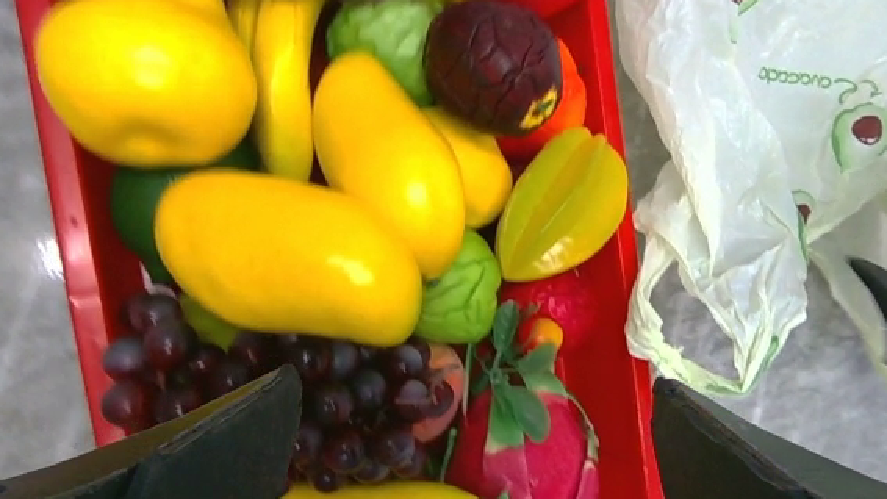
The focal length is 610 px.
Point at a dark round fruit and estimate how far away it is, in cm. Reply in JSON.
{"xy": [491, 53], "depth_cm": 27.8}
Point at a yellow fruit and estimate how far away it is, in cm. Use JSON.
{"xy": [279, 255], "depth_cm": 23.8}
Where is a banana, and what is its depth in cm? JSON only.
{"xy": [287, 13], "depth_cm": 29.1}
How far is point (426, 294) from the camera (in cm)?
31.6
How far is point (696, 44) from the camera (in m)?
0.36
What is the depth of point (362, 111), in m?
0.28
